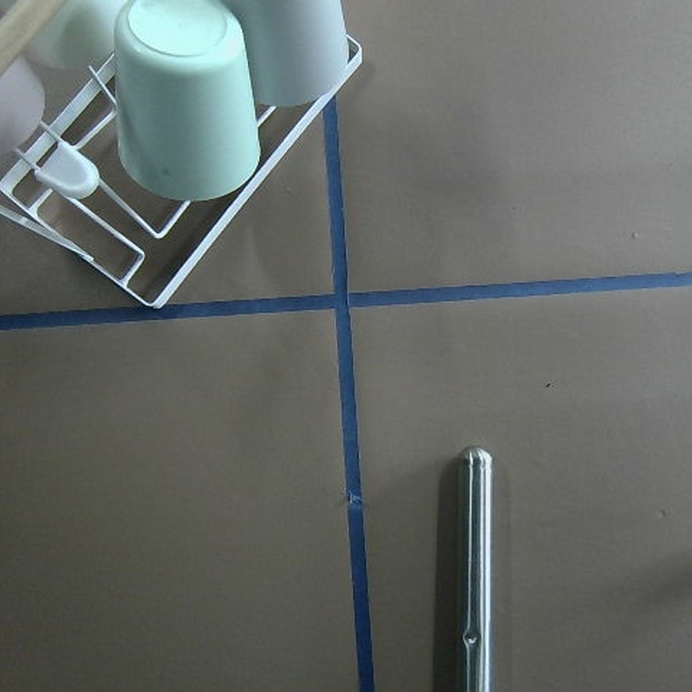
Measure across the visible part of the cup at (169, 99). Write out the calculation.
Real span: about 6.4 cm
Endpoints: (117, 101), (253, 97)
Span in pixels = sqrt((253 - 117)^2 + (101 - 97)^2) = 136 px
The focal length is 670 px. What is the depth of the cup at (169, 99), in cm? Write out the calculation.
Distance = focal length * real span / span in pixels = 670 * 6.4 / 136 = 31.5 cm
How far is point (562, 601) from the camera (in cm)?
44.2
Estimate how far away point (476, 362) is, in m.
0.453
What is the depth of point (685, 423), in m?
0.455
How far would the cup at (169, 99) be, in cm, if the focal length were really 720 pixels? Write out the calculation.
Distance = focal length * real span / span in pixels = 720 * 6.4 / 136 = 33.9 cm
